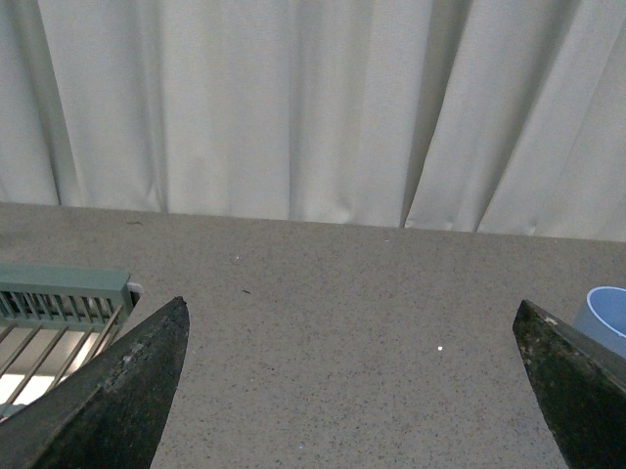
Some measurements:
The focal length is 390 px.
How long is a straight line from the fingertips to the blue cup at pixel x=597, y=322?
Roughly 36.7 centimeters.
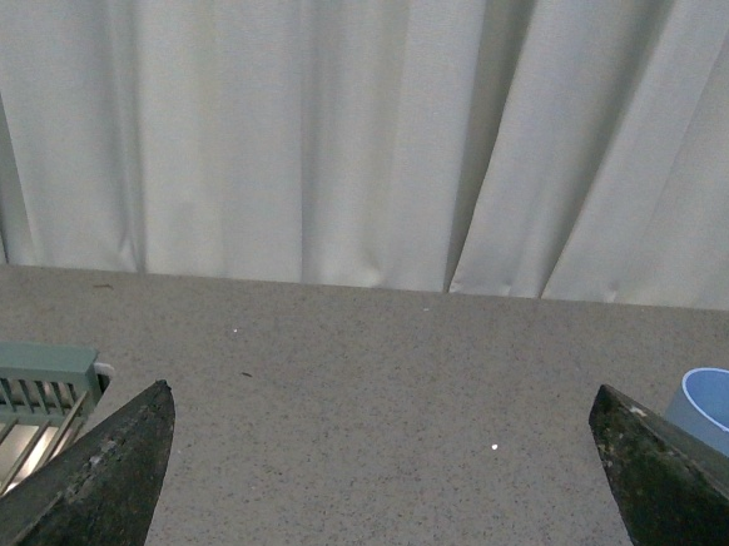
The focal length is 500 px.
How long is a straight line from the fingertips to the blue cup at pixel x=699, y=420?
Roughly 36.3 centimeters.
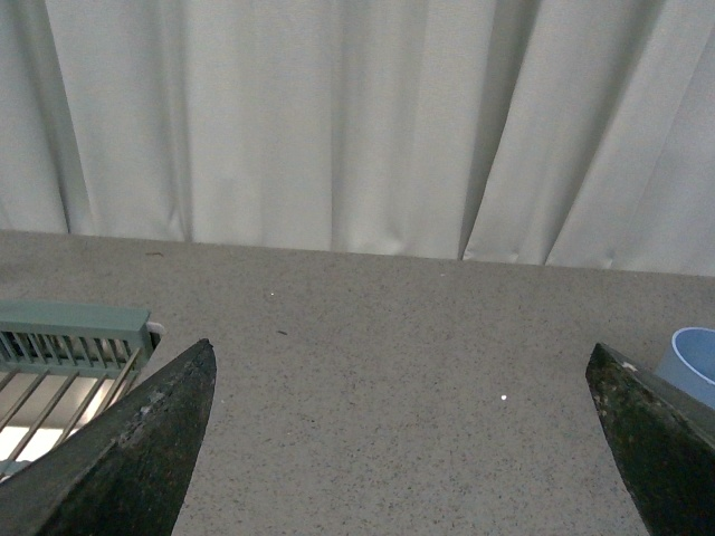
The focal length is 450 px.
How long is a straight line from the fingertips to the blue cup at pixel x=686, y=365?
Roughly 36.4 centimeters.
